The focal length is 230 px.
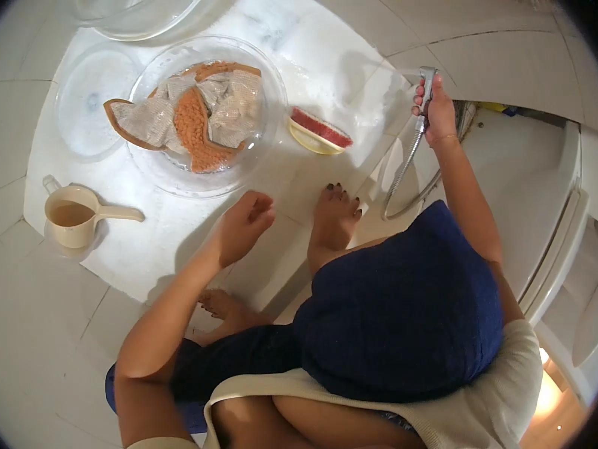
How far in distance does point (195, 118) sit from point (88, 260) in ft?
1.81

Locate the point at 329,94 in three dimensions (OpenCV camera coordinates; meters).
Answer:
(0.070, -0.282, 0.440)

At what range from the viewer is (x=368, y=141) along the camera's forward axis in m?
0.49

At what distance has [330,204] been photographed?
0.48 m

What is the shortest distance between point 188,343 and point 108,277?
407 millimetres

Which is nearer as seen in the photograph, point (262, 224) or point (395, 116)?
point (262, 224)

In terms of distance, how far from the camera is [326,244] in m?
0.48

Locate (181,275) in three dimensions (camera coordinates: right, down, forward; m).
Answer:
(-0.139, 0.060, 0.243)

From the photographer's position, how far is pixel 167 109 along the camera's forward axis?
0.32 m

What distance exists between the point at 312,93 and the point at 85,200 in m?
0.59

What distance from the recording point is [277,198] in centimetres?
50.2

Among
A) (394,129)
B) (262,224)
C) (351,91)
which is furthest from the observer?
(394,129)

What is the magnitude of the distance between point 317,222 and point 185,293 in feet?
1.01

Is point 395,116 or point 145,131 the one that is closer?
point 145,131

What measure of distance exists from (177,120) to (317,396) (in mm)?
444

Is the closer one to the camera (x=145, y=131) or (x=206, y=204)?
(x=145, y=131)

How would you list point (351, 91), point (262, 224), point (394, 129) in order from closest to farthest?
point (262, 224) < point (351, 91) < point (394, 129)

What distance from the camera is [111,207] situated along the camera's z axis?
0.40 m

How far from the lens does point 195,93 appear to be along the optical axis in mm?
324

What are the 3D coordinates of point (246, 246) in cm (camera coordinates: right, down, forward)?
(-6.7, 2.7, 28.4)

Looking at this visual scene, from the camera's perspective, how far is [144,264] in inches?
19.91

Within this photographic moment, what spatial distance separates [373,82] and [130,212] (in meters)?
0.64

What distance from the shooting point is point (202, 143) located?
35.1 cm
